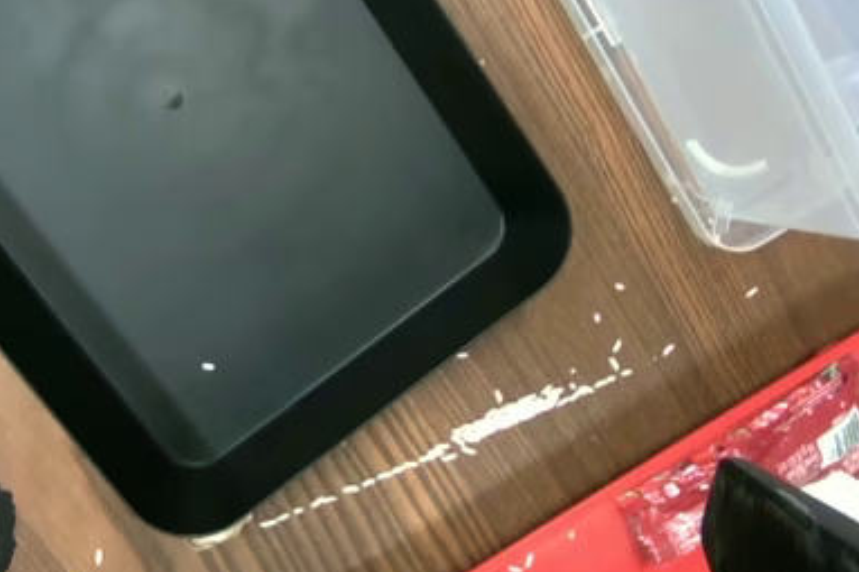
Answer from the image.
[INFO] TCP-closest the red wrapper or the black tray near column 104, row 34: black tray
